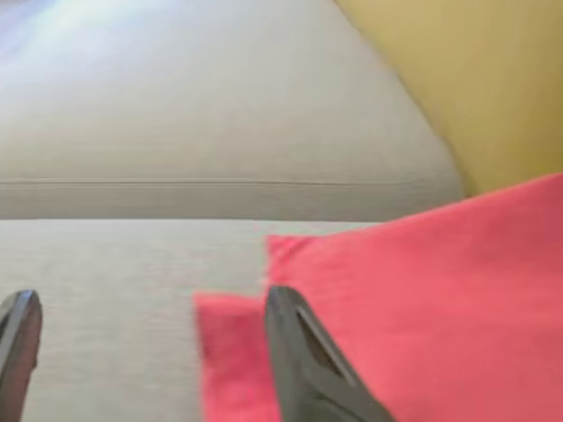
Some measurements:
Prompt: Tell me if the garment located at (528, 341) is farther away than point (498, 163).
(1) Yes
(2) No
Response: (2) No

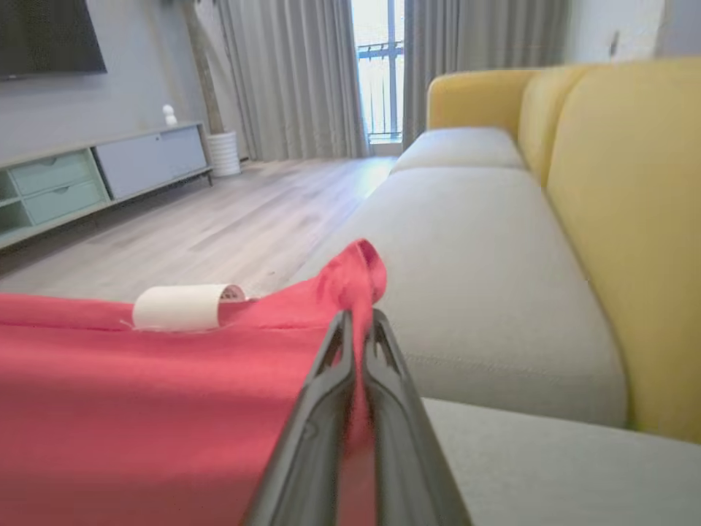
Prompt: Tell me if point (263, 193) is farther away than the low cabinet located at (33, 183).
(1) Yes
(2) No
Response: (1) Yes

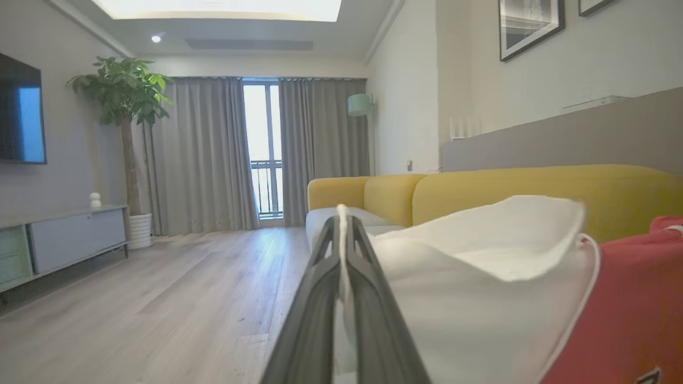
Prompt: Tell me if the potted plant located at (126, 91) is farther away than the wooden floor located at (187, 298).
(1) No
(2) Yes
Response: (2) Yes

